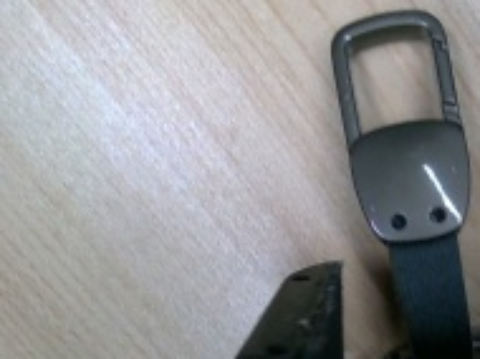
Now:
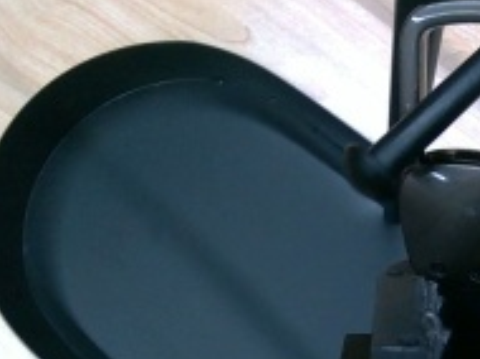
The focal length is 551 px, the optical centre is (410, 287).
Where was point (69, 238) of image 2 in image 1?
out of view
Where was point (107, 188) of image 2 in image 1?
out of view
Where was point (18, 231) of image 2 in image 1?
out of view
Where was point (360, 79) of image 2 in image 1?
out of view
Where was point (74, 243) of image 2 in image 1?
out of view
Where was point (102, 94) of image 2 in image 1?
out of view
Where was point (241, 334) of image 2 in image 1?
out of view
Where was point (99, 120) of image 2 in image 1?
out of view
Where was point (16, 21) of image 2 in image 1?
out of view
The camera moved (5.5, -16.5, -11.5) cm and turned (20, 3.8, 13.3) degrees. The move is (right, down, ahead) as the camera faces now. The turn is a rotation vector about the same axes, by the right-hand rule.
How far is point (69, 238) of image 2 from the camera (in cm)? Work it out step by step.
Same point in image 1: out of view, so can't triangulate
Depth by eye ≈ 25.2 cm
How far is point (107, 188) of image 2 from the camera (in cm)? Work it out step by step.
Same point in image 1: out of view, so can't triangulate
Depth by eye ≈ 25.6 cm
